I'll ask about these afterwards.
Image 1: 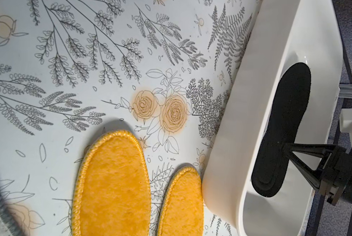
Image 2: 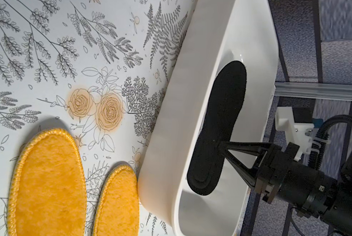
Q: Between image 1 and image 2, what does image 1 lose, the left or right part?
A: right
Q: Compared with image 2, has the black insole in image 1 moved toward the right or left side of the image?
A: right
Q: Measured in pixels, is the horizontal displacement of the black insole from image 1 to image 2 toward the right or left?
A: left
